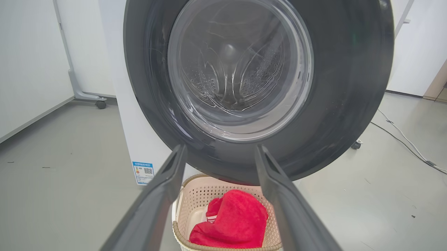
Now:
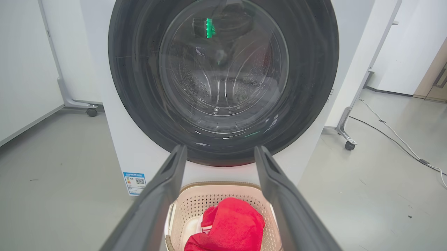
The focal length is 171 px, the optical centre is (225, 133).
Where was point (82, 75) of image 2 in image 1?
[93, 68]
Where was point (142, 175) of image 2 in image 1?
[150, 165]
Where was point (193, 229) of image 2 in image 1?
[198, 219]
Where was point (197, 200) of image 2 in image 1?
[202, 191]
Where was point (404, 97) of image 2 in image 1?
[413, 98]
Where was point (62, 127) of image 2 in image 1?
[73, 118]
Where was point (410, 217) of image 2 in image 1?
[413, 216]
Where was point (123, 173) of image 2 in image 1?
[132, 163]
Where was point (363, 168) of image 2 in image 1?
[368, 167]
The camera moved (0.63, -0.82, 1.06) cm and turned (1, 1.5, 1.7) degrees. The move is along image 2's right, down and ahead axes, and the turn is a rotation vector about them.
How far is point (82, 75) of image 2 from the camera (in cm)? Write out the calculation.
Same point in image 1: (93, 68)
Lens distortion: too large to triangulate
Depth: about 85.0 cm
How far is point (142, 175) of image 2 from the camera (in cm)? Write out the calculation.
Same point in image 1: (150, 165)
Lens distortion: small
Corrected for the turn = (150, 165) rotated by (-1, -1.5, -1.7) degrees = (145, 171)
Shift in y = 171 - 175 = -4 px, too small to triangulate
Depth: about 50.5 cm
